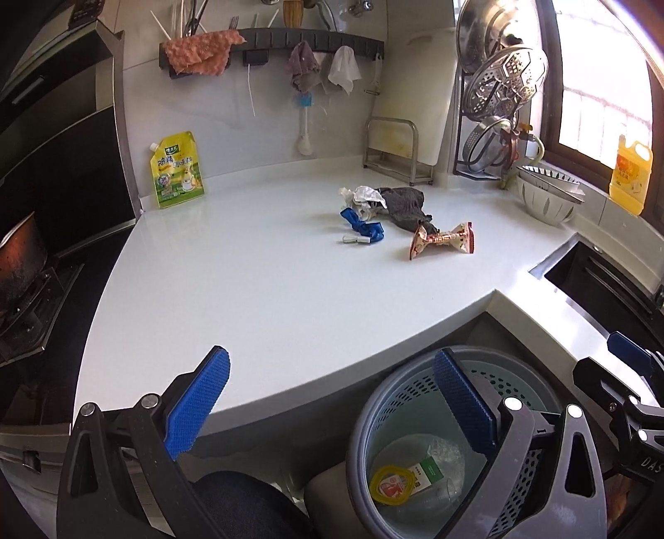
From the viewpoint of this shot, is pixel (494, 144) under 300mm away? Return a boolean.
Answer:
False
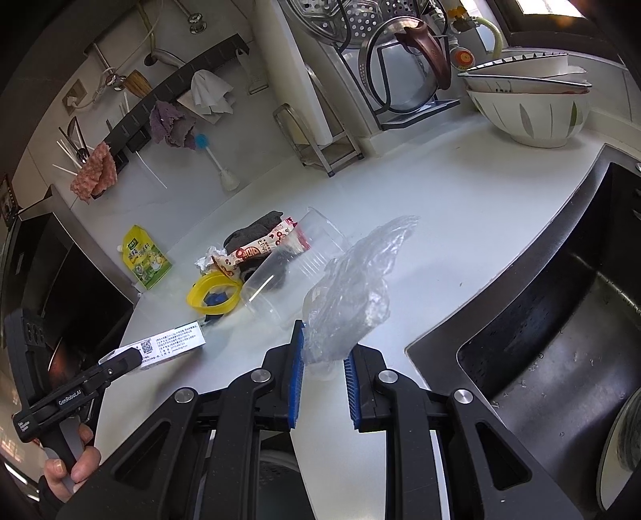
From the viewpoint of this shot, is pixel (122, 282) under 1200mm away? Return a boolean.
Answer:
True
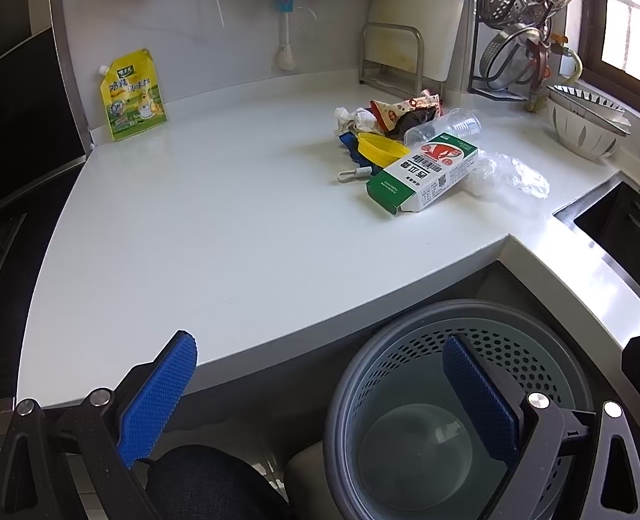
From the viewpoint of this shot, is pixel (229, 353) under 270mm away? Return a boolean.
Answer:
True
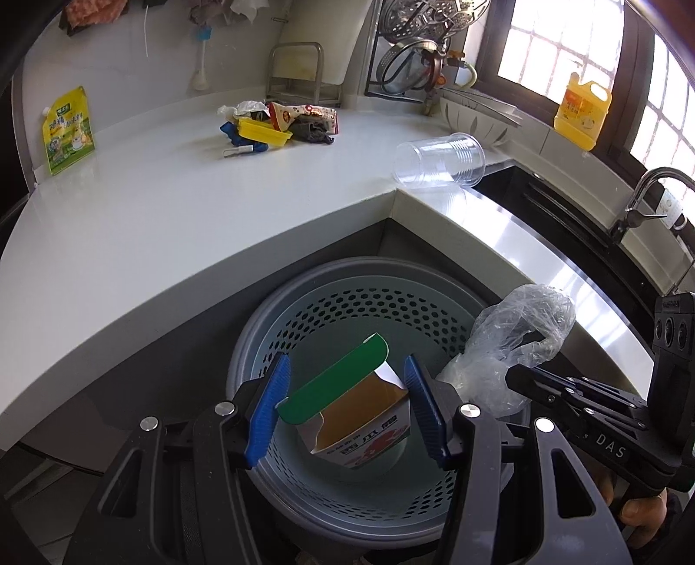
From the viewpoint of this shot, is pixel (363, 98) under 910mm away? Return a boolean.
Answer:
True
